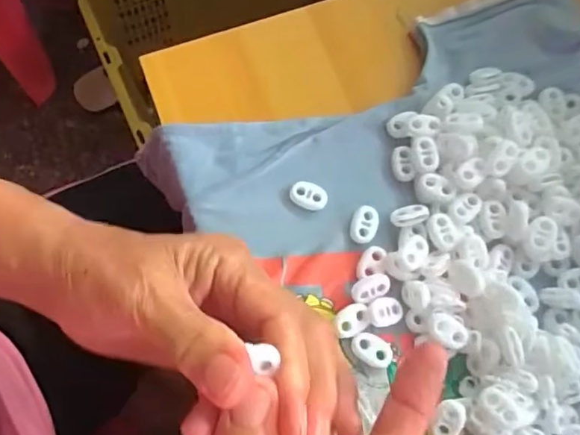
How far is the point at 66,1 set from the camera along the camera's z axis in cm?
104.2

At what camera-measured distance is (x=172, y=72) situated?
0.370 meters

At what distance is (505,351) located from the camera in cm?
31.0

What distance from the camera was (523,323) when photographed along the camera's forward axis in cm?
30.8

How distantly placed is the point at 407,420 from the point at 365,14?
0.270 metres

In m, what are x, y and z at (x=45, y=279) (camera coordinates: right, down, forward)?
(-0.112, 0.028, 0.252)

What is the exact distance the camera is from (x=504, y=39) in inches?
15.12

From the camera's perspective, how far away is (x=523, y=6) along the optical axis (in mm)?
390

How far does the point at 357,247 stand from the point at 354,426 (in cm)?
11.9

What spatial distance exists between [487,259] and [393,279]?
2.13 inches

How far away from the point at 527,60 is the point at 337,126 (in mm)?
135

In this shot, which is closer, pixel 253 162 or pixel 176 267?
pixel 176 267

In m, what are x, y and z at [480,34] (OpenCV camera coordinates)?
(0.126, -0.122, 0.387)

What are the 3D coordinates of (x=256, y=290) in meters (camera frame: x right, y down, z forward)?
(-0.014, 0.030, 0.231)

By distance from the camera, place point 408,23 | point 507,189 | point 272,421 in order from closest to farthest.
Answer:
1. point 272,421
2. point 507,189
3. point 408,23

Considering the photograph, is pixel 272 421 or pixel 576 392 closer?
pixel 272 421

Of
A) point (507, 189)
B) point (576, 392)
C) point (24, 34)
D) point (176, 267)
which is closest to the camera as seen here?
point (176, 267)

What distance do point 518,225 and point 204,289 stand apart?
19.4 cm

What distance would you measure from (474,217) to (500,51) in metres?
0.121

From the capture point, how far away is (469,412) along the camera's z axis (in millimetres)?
306

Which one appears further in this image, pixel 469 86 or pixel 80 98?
pixel 80 98

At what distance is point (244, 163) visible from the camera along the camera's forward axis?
0.349m

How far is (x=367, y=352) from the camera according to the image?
0.316m
